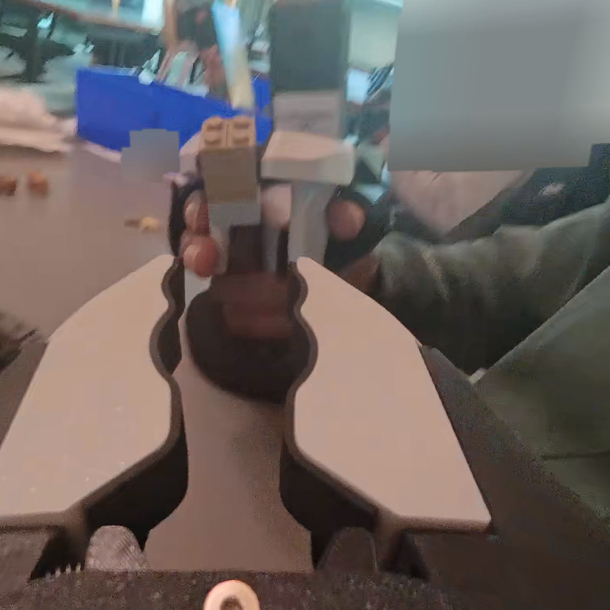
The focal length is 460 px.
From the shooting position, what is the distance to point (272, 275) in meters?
0.236

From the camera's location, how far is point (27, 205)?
0.425 metres

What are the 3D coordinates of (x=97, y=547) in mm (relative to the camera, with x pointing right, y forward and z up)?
(-26, 55, -30)

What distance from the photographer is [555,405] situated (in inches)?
9.75

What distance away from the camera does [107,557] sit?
5.4 cm

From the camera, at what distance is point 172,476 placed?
70 millimetres

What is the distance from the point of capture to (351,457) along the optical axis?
0.073 metres

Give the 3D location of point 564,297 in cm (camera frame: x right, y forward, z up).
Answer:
(19.1, 38.2, 0.6)

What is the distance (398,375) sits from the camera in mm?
90

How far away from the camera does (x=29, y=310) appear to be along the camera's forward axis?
0.984 feet

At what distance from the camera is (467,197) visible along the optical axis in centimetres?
104.7

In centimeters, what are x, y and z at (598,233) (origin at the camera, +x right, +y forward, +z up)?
(20.4, 36.1, 5.2)
